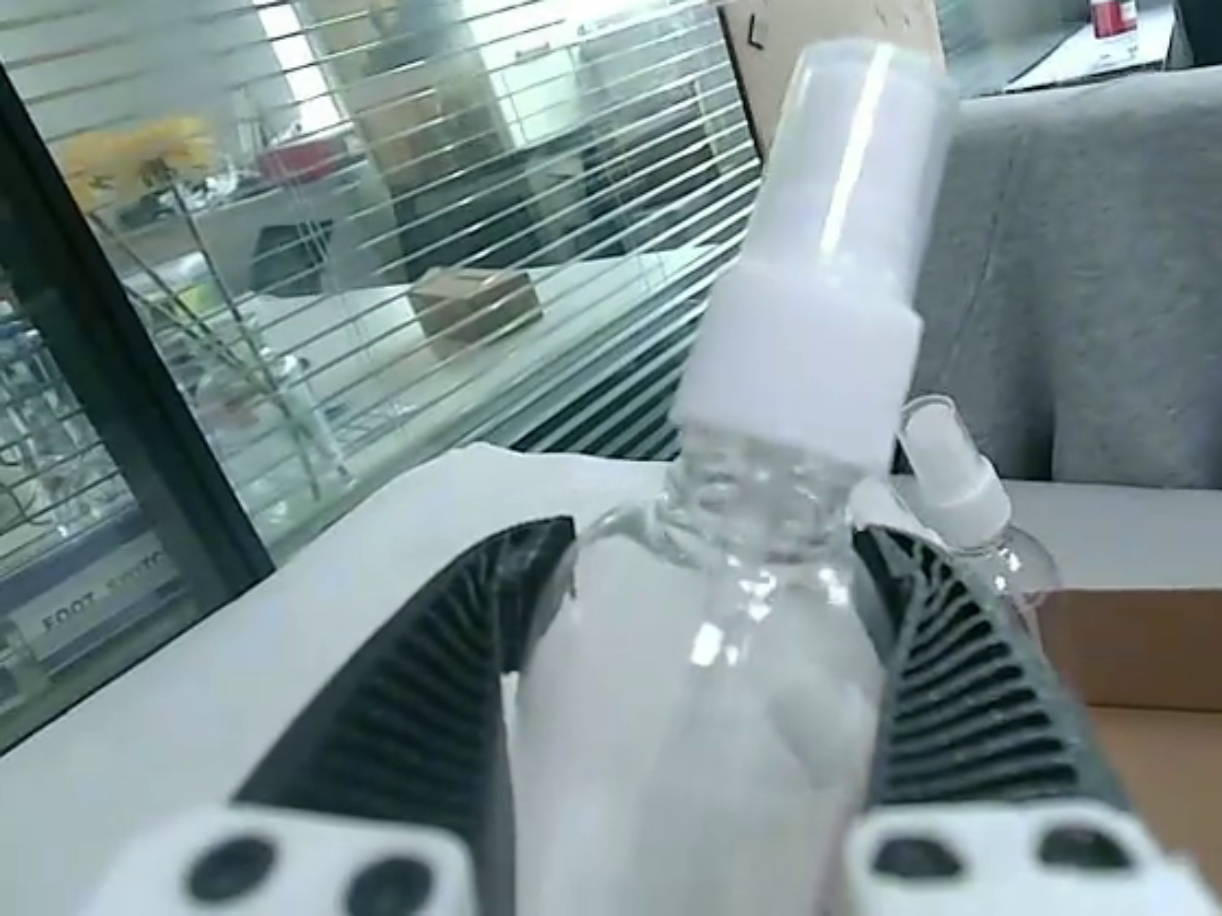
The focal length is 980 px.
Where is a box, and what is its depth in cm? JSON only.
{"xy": [464, 304], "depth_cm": 96.7}
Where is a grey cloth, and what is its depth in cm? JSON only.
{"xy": [1159, 294], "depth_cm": 41.3}
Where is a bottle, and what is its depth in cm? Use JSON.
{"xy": [702, 685], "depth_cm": 10.8}
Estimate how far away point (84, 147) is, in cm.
72.1
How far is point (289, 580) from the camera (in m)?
0.661
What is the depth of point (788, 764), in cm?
10.8
